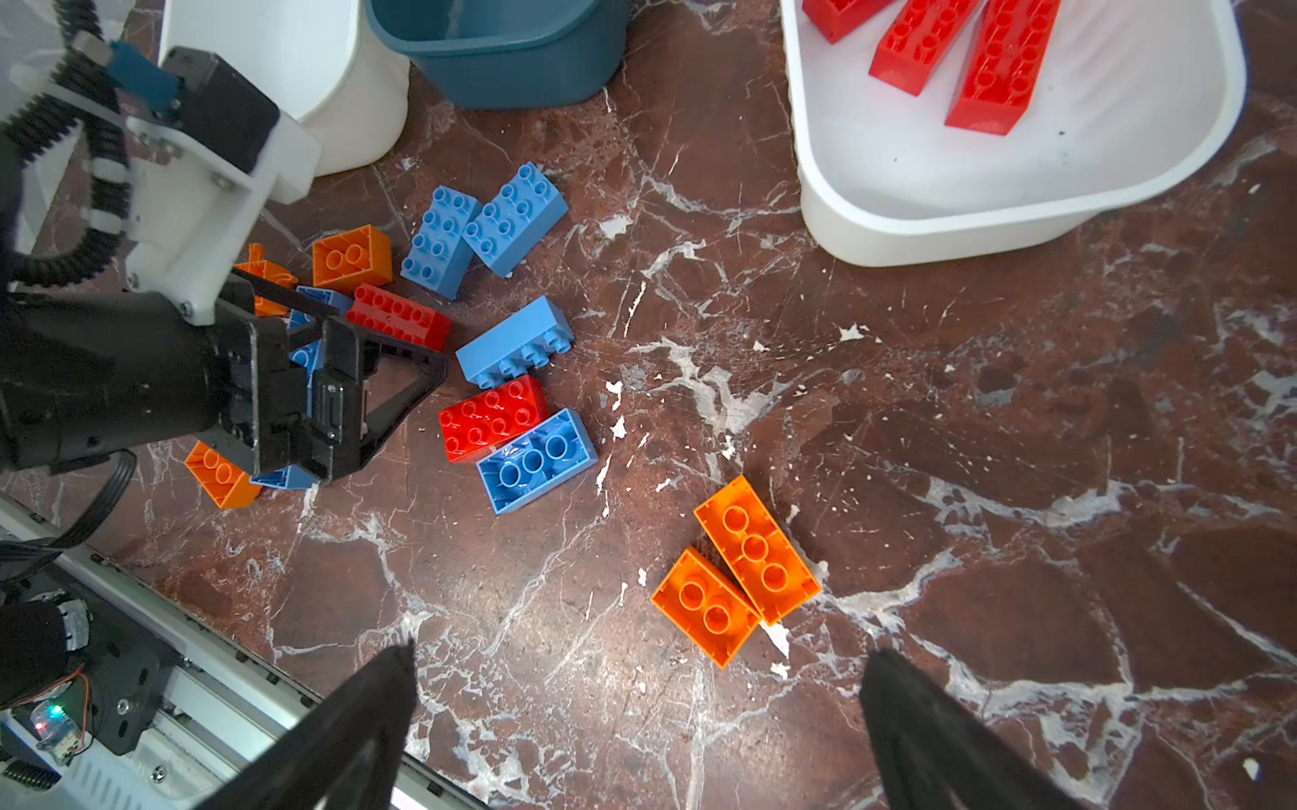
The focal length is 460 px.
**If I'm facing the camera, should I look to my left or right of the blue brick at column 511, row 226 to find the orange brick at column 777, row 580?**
Left.

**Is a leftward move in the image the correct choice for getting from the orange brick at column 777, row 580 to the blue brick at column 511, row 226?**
Yes.

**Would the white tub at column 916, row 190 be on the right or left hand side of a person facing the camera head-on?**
Left.

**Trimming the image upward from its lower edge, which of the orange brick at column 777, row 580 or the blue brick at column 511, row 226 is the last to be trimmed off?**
The blue brick.

